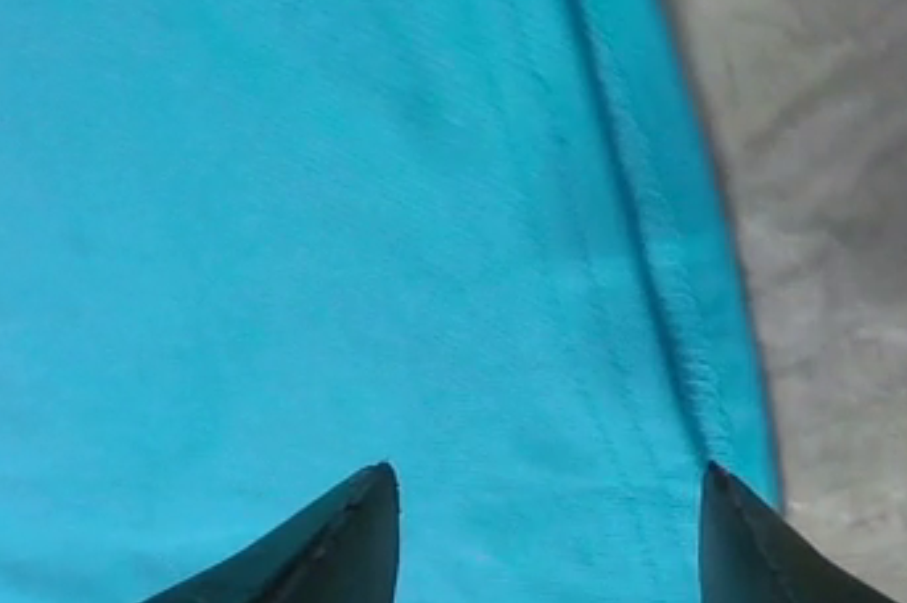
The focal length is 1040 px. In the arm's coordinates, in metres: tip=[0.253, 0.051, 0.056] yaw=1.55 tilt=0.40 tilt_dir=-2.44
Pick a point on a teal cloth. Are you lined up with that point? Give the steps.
Teal cloth: pixel (210, 144)
Spot straight below the gripper: (621, 337)
Offset right in the picture ≈ -0.076 m
Offset up in the picture ≈ 0.029 m
Picture right, in the arm's axes = (cos(yaw), sin(yaw)) = (cos(1.55), sin(1.55)) = (0.021, 1.000)
Picture up, in the arm's axes = (-sin(yaw), cos(yaw)) = (-1.000, 0.021)
Move = offset right * picture right + offset up * picture up = -0.076 * (0.021, 1.000) + 0.029 * (-1.000, 0.021) = (-0.031, -0.075) m
Goal = tip + move = (0.253, 0.051) + (-0.031, -0.075) = (0.222, -0.024) m
Distance to move = sqrt((-0.031)^2 + (-0.075)^2) = 0.081 m
Lined up (within 0.02 m)? 0.081 >= 0.02, so no
